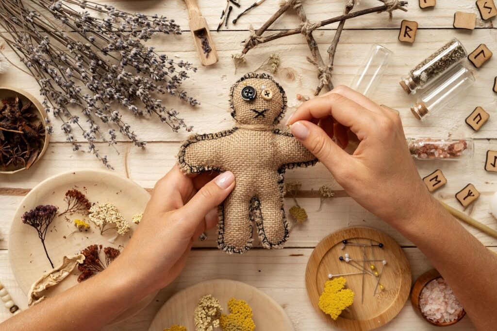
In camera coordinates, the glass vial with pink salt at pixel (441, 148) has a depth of 531 mm.
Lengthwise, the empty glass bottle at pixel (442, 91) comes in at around 68 mm.
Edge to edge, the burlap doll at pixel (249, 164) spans 114 mm.
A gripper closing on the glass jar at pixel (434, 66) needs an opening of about 21 mm.
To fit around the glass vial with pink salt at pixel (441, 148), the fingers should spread 19 mm.
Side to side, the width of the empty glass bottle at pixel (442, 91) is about 23 mm.
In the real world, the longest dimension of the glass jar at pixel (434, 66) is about 70 mm.
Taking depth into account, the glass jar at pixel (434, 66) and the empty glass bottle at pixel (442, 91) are 29 mm apart.
